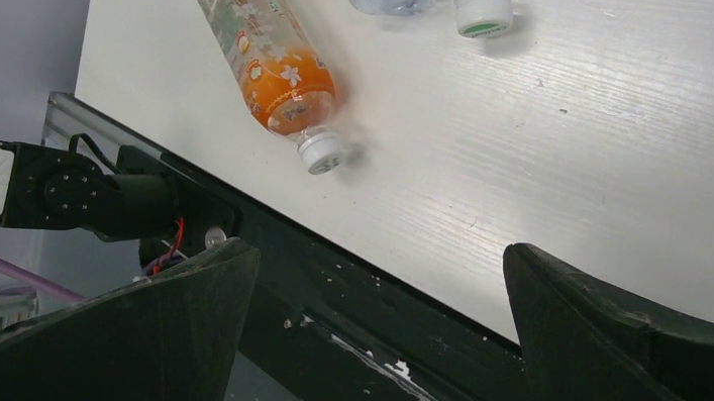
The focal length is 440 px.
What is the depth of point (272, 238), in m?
0.378
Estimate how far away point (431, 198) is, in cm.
30.2
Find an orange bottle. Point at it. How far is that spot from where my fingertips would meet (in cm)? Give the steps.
Where the fingertips would meet: pixel (378, 250), depth ≈ 14.9 cm
Orange bottle: pixel (280, 70), depth ≈ 29.1 cm
Ahead = object depth - fingertip depth = 29.1 - 14.9 = 14.2 cm
Right of the fingertips ≈ -6.8 cm
Down from the fingertips ≈ -10.3 cm
Straight-line distance = √(ahead² + right² + down²) = √(14.2² + (-6.8)² + (-10.3)²) = 18.8 cm
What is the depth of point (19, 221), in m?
0.316
